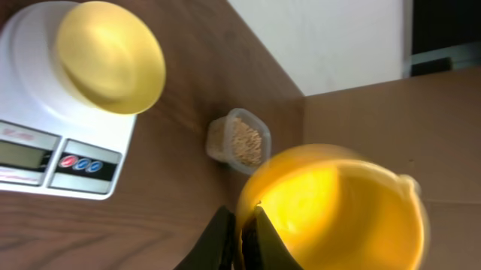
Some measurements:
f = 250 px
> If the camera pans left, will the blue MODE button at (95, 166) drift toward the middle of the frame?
Yes.
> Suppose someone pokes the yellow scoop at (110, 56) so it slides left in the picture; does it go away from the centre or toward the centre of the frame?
Away from the centre.
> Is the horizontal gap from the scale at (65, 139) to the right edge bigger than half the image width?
Yes.
